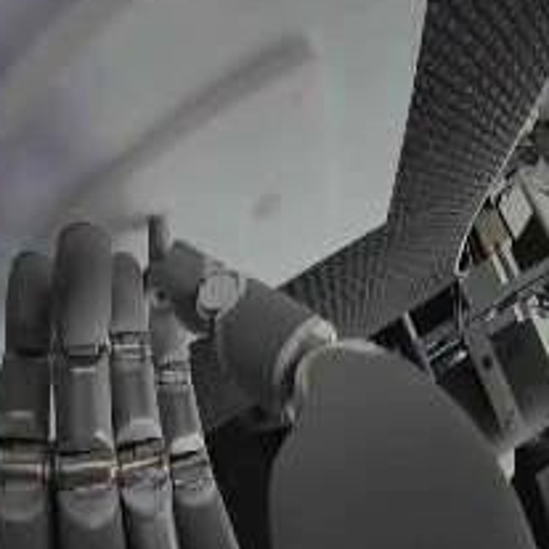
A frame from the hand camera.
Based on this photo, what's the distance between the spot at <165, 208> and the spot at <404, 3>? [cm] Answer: around 10.8 cm
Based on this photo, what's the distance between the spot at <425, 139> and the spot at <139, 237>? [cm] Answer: around 16.6 cm
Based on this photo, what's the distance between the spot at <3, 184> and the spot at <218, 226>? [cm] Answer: around 9.3 cm
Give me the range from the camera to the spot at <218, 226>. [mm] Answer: around 165 mm
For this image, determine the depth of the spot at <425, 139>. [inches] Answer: around 7.9 in
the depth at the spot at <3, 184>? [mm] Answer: around 91 mm
